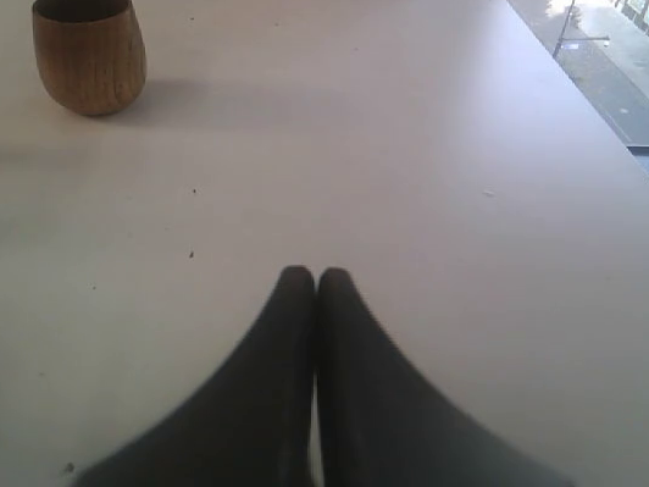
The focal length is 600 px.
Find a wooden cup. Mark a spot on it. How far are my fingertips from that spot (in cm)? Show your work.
Where the fingertips would meet: at (317, 336), depth ≈ 12.0 cm
Wooden cup: at (89, 50), depth ≈ 41.6 cm
Ahead = object depth - fingertip depth = 41.6 - 12.0 = 29.6 cm
Right of the fingertips ≈ -15.3 cm
Down from the fingertips ≈ -11.4 cm
Total distance = sqrt(ahead^2 + right^2 + down^2) = sqrt(29.6^2 + (-15.3)^2 + (-11.4)^2) = 35.2 cm
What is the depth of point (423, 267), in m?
0.351
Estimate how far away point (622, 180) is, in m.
0.432
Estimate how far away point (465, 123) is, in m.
0.486
